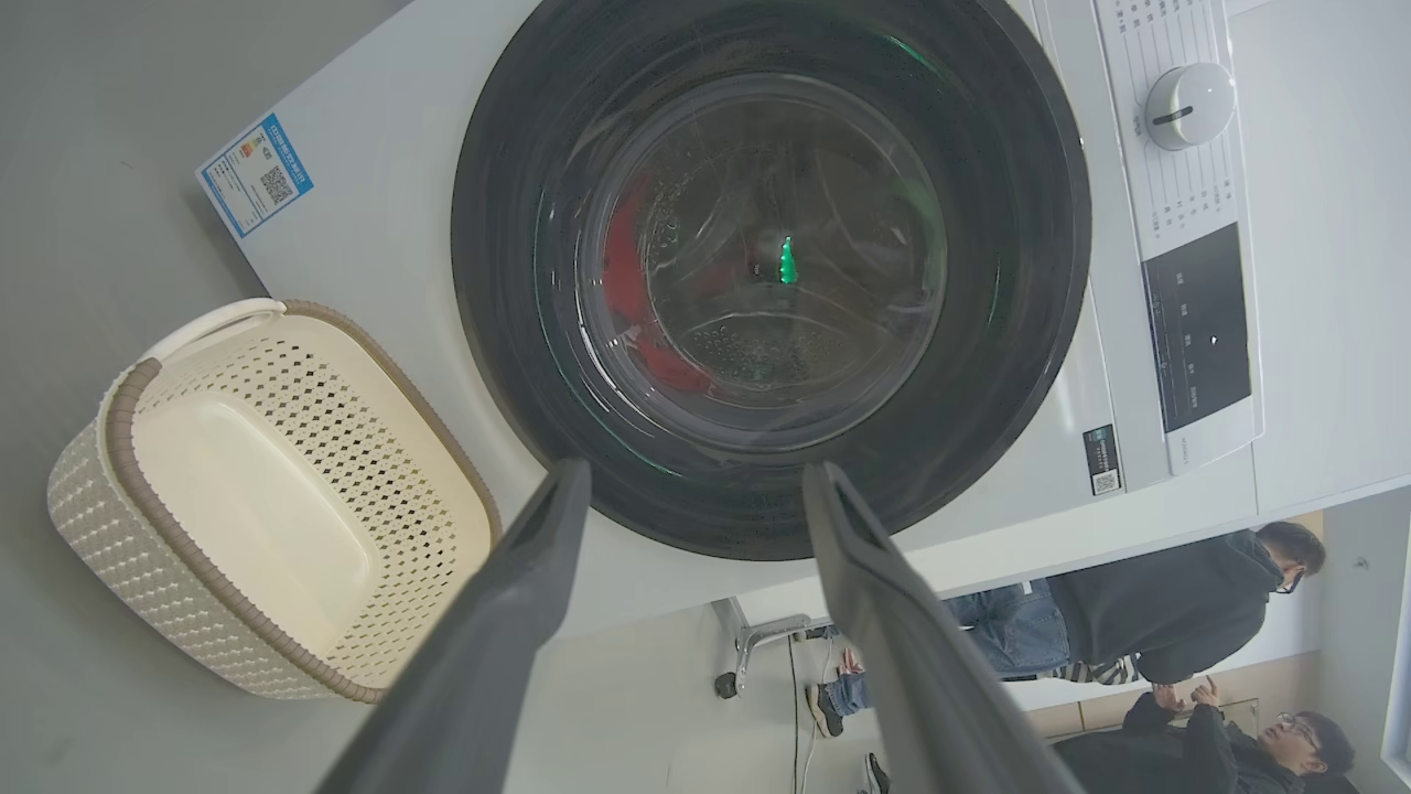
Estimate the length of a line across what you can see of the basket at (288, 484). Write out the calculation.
Real span ≈ 24.2 cm
Opposite edges: (171, 641), (385, 356)
Span in the image = √((385 - 171)² + (641 - 356)²) = 356 px
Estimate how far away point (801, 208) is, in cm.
44.2
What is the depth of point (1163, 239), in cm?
38.3
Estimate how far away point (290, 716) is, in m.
0.419
